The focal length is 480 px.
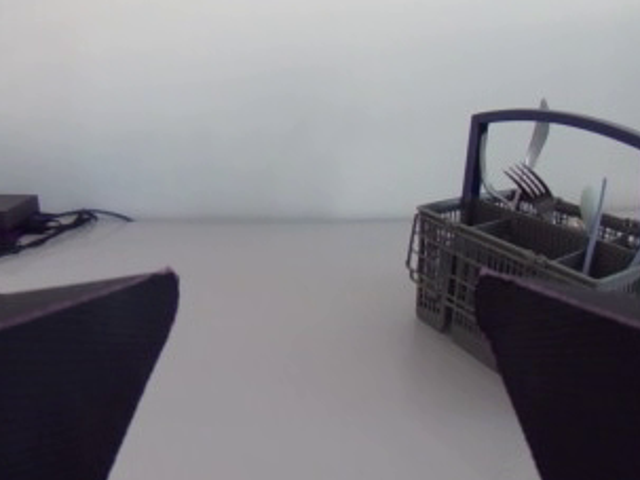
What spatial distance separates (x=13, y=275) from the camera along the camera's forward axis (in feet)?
1.864

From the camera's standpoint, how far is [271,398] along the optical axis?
0.374 metres

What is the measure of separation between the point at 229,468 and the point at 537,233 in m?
0.315

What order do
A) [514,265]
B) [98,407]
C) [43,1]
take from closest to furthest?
[98,407] < [514,265] < [43,1]

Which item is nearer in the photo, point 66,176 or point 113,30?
point 113,30

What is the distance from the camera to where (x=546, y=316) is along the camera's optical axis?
7.9 centimetres

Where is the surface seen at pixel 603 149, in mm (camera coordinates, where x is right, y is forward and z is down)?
(532, 776, -153)

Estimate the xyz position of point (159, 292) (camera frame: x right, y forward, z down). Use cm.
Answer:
(-3.3, 9.6, 1.2)

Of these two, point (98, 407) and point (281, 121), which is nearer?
point (98, 407)

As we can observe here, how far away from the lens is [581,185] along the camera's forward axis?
2.619 ft

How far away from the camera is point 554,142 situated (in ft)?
2.539

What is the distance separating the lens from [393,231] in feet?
2.477

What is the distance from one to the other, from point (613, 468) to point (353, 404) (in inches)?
12.69

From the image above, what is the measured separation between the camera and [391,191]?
2.640 ft

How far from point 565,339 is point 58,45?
0.904 meters

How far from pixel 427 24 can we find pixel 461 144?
21.2 cm

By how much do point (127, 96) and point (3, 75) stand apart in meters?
0.288

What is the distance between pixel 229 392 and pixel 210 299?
179mm

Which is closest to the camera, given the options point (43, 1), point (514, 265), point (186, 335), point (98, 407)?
point (98, 407)

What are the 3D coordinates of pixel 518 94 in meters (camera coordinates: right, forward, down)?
(0.344, 0.747, -0.242)

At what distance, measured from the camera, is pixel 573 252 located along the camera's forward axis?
357 mm

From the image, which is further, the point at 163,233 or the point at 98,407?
the point at 163,233

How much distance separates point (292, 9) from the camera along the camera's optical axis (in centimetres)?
70.5
